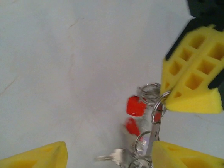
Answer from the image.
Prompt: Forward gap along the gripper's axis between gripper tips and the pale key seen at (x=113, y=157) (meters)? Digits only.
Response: 0.105

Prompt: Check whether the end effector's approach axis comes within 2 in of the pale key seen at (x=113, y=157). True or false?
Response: False

